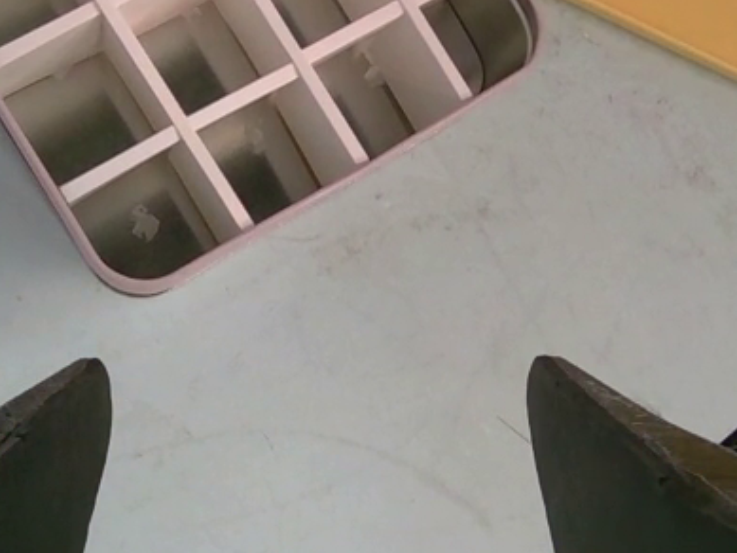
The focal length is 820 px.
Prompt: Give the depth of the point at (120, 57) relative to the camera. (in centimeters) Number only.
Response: 27.6

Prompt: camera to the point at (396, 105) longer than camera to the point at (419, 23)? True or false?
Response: True.

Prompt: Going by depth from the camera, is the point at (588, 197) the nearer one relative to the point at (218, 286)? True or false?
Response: False.

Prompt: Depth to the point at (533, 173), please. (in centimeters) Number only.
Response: 35.8

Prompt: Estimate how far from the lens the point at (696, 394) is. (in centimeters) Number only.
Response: 37.5

